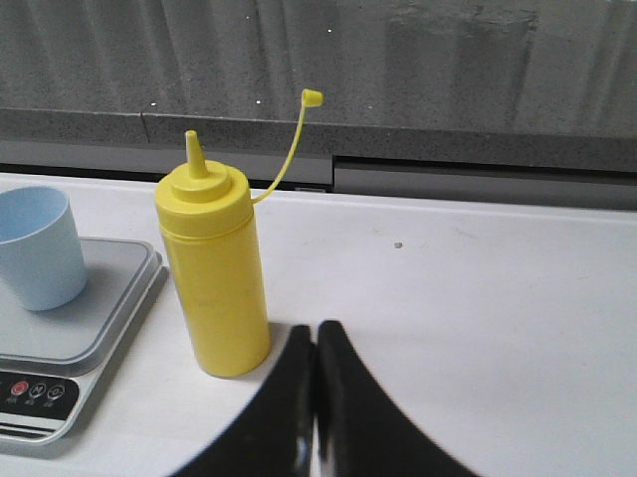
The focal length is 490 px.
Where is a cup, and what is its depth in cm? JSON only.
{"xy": [43, 268], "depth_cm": 37.7}
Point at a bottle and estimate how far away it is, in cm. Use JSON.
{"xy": [204, 208], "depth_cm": 30.0}
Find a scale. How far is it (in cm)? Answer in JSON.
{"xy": [56, 352], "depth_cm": 37.5}
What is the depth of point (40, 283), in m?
0.384
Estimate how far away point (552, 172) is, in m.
0.562
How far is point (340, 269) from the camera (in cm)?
49.1
